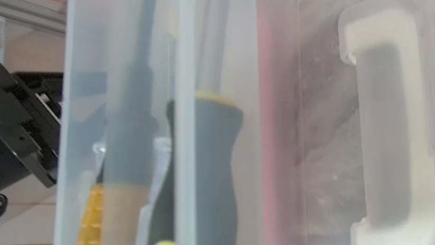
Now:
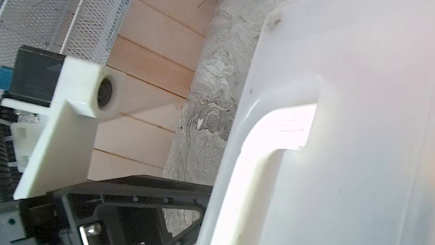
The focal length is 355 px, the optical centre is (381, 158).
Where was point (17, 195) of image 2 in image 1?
moved
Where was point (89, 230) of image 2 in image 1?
moved
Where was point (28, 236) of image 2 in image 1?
moved
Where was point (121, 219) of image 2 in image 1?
moved
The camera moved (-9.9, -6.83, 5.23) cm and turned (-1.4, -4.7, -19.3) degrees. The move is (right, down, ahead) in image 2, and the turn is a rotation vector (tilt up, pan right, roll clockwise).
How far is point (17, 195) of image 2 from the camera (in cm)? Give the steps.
In image 1: it moved, so can't triangulate
Depth by eye ≈ 20.0 cm
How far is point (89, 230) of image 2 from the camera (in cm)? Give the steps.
In image 1: it moved, so can't triangulate
Depth by eye ≈ 19.4 cm
